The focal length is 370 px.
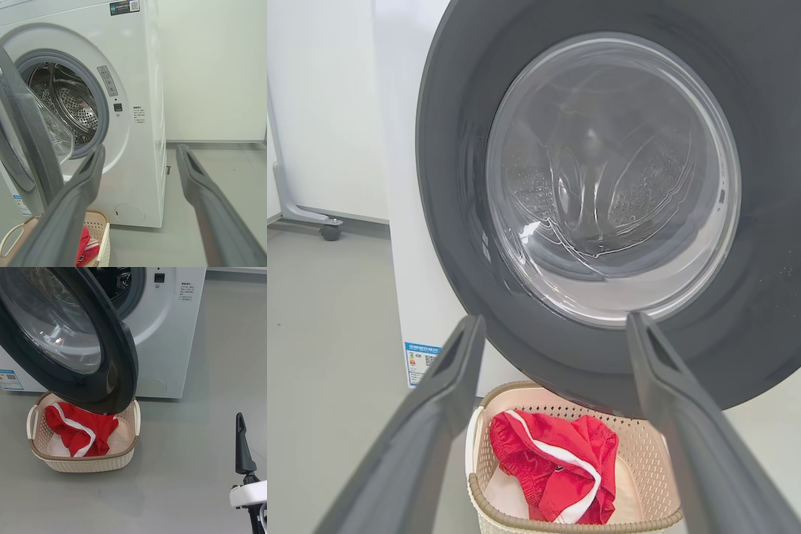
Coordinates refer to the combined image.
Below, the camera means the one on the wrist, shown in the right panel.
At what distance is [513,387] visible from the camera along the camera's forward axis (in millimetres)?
504

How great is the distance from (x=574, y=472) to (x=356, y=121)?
0.948 metres

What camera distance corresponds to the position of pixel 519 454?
0.477 m

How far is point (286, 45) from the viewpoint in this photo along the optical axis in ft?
2.806

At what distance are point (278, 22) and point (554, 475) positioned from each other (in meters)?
1.119

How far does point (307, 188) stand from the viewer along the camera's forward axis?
3.426ft

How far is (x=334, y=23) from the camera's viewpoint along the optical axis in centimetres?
81.9

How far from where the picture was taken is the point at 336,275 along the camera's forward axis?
88.2 cm

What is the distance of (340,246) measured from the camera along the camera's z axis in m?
1.010

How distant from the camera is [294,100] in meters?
0.921

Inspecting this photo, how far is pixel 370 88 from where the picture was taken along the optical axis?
0.889 m

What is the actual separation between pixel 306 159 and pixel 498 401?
35.67 inches

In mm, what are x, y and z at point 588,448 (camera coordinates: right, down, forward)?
(68, 227, 449)

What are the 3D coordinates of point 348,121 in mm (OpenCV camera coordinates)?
(-484, -379, 935)

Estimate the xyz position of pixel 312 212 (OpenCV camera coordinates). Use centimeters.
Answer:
(-65.5, -16.3, 107.9)

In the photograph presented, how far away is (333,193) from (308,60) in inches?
13.64

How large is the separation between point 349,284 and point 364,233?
267 millimetres

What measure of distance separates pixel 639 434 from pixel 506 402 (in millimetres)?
191
